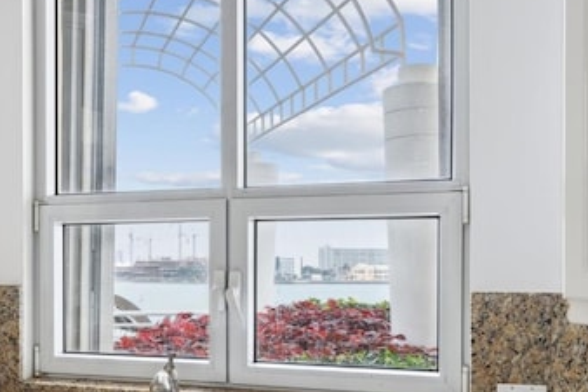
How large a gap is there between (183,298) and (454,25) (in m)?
1.13

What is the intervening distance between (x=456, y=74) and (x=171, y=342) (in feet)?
3.83

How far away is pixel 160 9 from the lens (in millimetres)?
2309

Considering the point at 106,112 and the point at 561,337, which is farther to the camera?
the point at 106,112

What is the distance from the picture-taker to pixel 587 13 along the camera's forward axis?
1422 mm

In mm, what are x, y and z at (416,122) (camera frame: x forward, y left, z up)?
(2059, -340, 203)

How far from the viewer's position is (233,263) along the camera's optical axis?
6.94ft

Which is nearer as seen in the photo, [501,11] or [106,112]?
[501,11]

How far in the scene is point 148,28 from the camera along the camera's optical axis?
7.60ft

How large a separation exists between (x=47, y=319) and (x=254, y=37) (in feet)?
3.73

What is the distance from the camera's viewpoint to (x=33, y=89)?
228cm

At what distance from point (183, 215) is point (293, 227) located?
1.15 ft

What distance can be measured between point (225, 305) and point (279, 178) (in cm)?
42

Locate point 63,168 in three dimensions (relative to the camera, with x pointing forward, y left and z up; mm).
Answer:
(2306, 793, 99)

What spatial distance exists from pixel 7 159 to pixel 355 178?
113 cm

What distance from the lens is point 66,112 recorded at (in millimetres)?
2338

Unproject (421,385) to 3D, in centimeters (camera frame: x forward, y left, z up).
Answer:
(194, -35, -53)

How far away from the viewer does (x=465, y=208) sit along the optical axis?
1.93m

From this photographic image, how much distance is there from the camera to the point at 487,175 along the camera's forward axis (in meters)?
1.89

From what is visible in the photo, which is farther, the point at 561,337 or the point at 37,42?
the point at 37,42

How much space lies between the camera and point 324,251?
210cm
